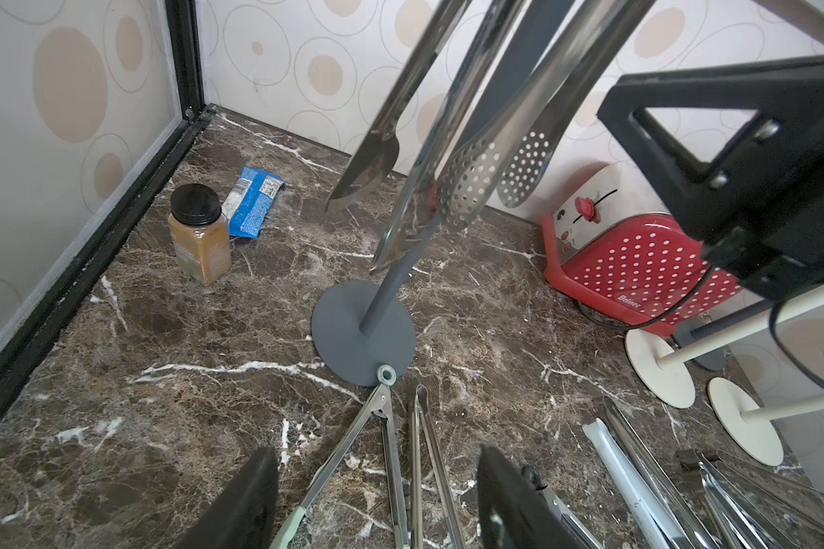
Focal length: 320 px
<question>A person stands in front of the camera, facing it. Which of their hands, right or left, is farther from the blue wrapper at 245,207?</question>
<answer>left</answer>
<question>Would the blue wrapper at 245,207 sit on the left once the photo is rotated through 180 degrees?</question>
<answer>no</answer>
